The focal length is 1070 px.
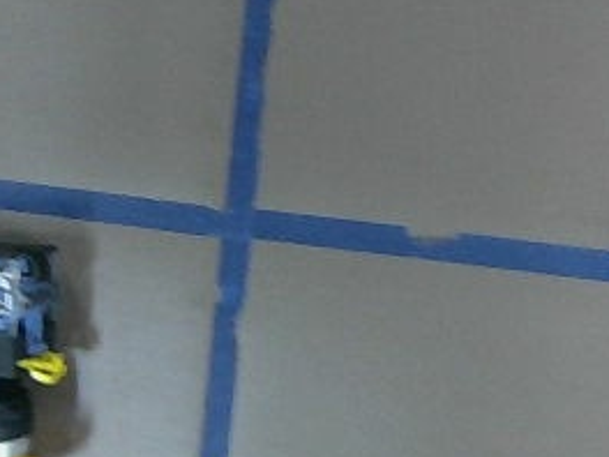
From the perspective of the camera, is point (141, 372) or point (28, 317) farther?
point (141, 372)

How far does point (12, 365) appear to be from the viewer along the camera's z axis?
37.1cm

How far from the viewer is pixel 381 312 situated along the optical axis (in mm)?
380

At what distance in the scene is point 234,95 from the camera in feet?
1.236

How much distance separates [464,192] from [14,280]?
153 mm

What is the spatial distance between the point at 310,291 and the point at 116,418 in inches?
3.42

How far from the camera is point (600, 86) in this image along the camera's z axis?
355 millimetres

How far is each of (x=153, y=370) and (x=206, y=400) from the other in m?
0.022

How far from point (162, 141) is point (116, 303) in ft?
0.201

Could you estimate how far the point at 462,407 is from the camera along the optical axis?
1.248ft

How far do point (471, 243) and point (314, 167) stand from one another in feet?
0.200

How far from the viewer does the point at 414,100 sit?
1.202 ft

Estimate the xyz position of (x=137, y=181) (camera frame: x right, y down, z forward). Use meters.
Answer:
(-0.059, -0.017, 0.388)

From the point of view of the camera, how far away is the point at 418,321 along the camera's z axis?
1.240 feet

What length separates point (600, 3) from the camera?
350 millimetres

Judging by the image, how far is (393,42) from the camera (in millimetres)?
365

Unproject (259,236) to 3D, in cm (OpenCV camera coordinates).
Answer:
(-1.6, 0.3, 38.3)

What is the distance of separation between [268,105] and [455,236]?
0.261ft

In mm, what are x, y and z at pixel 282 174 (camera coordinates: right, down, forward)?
(-7, -19, 378)
